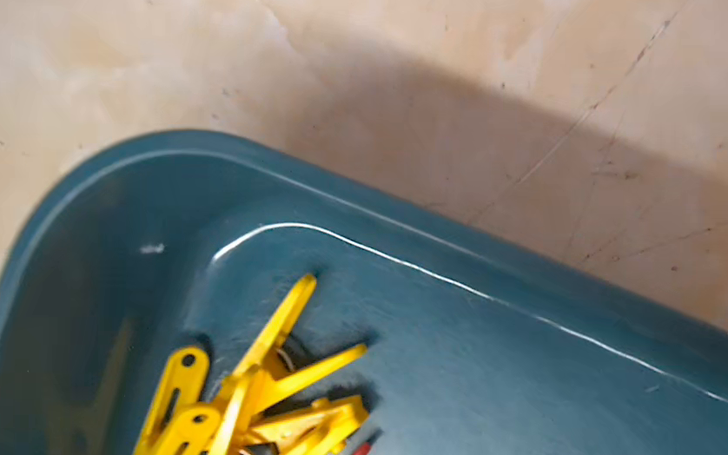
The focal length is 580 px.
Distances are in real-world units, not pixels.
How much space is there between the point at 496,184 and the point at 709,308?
3.09 inches

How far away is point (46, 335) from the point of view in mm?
173

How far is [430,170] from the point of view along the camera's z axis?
197 millimetres

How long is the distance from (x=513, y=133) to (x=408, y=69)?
0.041m

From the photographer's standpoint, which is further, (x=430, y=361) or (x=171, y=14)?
(x=171, y=14)

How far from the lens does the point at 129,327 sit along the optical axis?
0.204 m

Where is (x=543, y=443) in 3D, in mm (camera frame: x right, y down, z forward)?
(59, 66, 181)

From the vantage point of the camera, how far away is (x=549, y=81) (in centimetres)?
18.7

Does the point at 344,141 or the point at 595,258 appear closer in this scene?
the point at 595,258

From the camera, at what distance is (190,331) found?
0.212m

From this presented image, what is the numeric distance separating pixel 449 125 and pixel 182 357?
0.378ft

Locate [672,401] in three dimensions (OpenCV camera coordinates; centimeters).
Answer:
(9.9, 5.2, 17.1)

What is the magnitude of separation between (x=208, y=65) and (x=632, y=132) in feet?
0.483

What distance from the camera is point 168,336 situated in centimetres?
21.3

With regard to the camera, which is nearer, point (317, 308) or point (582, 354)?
point (582, 354)

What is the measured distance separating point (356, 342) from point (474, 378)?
0.041m

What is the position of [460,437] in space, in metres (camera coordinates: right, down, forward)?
(0.033, 0.065, 0.188)

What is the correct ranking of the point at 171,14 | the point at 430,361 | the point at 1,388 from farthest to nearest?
the point at 171,14 > the point at 430,361 > the point at 1,388

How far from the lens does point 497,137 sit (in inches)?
7.52

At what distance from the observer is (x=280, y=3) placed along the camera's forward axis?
0.696 feet

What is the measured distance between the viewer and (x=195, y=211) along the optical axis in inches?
7.63

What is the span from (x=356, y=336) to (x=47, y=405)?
8.9 centimetres

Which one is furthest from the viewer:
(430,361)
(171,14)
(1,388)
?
(171,14)
